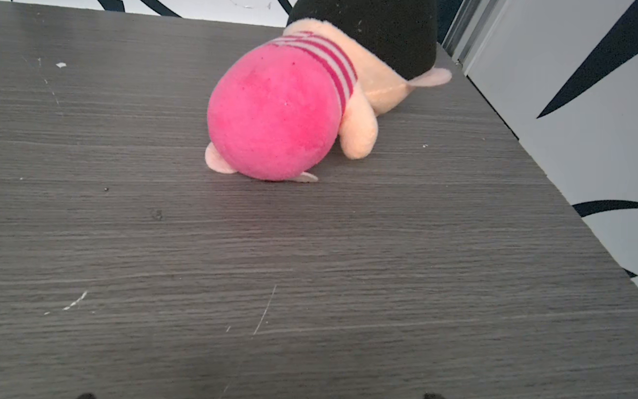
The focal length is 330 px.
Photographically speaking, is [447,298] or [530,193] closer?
[447,298]

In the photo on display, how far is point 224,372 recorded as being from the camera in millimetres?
139

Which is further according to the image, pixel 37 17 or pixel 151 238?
pixel 37 17

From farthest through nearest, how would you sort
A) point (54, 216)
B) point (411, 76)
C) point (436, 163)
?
point (436, 163) → point (411, 76) → point (54, 216)

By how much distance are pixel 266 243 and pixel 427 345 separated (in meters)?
0.10

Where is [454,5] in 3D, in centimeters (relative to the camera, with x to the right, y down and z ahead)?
(16.2, -22.5, 46.4)

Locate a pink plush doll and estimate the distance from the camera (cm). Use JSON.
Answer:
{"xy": [301, 103], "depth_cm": 18.1}

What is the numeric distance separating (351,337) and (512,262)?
0.13 metres

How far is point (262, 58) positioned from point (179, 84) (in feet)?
0.40

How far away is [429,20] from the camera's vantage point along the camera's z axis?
24.0 centimetres

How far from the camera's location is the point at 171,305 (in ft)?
0.49

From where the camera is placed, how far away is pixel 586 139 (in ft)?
1.16

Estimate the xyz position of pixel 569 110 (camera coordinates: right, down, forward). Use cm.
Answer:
(23.4, -7.8, 36.9)

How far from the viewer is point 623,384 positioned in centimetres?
19.4

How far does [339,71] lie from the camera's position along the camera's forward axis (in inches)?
8.11

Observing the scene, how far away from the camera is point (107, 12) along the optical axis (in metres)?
0.33

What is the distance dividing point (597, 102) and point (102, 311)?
42.1 centimetres

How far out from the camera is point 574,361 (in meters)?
0.20
